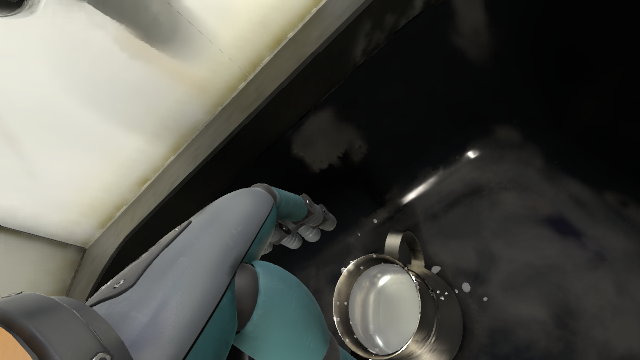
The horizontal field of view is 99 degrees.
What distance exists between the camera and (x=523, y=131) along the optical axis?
27.0 cm

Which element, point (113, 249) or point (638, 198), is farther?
point (113, 249)

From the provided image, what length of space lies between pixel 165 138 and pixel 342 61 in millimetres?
210

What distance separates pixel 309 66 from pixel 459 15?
0.392ft

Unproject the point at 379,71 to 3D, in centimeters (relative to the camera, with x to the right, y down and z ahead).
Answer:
(5.1, -9.3, 23.8)

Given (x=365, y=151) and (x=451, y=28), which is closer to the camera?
(x=451, y=28)

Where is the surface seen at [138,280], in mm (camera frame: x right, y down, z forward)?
(-51, 28, 77)

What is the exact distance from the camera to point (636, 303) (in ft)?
0.629

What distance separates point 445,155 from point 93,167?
1.289ft

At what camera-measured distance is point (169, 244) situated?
9.3 cm

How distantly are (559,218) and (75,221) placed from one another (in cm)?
52.7

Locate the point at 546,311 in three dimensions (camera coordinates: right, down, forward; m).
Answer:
(0.179, 0.104, 0.218)

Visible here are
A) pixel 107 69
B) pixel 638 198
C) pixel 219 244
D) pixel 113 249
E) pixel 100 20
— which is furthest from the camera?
pixel 113 249

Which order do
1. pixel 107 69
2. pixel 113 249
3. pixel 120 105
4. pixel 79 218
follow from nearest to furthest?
pixel 107 69, pixel 120 105, pixel 113 249, pixel 79 218

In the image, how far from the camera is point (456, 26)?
0.216 metres

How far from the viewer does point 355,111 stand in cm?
25.8

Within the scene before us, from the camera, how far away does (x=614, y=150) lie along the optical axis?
0.198 meters

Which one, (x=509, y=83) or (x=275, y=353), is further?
(x=509, y=83)

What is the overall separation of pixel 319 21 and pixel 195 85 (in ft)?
0.446

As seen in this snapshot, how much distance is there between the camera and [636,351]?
18.2cm

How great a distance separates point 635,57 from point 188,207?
0.348 m

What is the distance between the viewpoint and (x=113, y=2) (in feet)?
0.718

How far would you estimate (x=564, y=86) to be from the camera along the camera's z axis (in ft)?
0.661
